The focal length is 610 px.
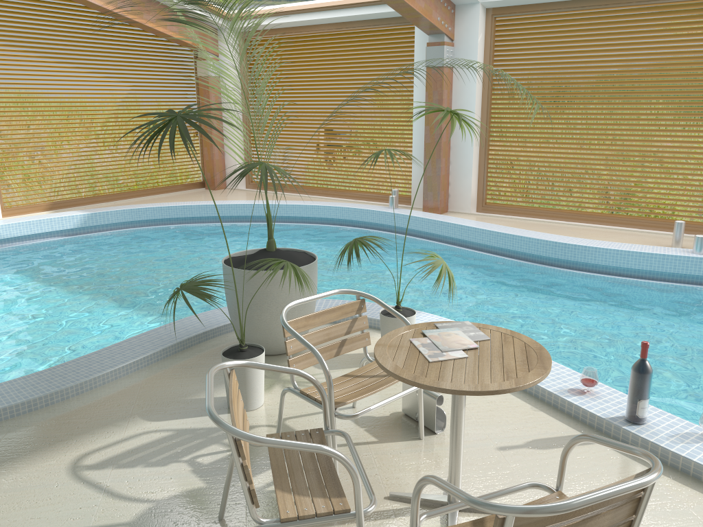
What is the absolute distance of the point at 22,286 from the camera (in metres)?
6.73

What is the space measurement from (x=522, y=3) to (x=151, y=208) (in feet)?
21.0

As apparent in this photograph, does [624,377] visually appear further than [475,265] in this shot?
No

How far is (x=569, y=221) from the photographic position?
28.9ft

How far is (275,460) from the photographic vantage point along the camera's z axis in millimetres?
2351

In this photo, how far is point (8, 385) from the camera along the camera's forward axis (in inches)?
142

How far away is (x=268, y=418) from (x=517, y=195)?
1421cm

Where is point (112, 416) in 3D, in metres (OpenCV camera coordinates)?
(-1.34, 0.86, 3.40)

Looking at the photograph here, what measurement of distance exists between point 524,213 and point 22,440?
760 cm

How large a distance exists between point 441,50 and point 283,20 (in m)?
3.33

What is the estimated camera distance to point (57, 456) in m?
3.02

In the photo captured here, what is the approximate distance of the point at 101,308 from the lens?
5994 millimetres

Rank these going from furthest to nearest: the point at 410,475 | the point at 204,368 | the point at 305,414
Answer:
the point at 204,368 > the point at 305,414 > the point at 410,475

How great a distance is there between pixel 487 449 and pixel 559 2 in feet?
23.6

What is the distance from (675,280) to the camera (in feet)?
22.1

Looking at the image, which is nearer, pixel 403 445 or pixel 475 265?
pixel 403 445

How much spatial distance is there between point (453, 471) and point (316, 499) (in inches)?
28.2

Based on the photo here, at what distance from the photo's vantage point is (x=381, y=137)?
1063 cm

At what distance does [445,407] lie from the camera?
11.4 ft

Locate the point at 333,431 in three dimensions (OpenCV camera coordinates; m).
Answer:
(-0.08, 0.71, 2.56)

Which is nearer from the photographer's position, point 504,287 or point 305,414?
point 305,414

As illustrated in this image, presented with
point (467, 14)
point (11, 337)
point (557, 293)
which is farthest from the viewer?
point (467, 14)

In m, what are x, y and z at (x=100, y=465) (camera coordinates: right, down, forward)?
(-1.21, 0.98, 2.94)
